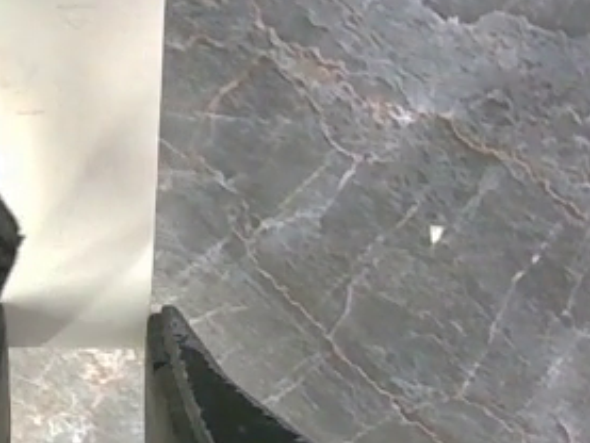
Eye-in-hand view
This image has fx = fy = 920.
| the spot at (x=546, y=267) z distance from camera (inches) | 8.0 |
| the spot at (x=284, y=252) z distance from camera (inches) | 7.9 |
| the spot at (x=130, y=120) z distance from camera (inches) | 5.1 |
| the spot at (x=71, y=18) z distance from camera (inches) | 4.8 |
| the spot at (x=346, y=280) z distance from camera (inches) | 8.0 |
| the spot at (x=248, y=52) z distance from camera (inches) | 7.4 |
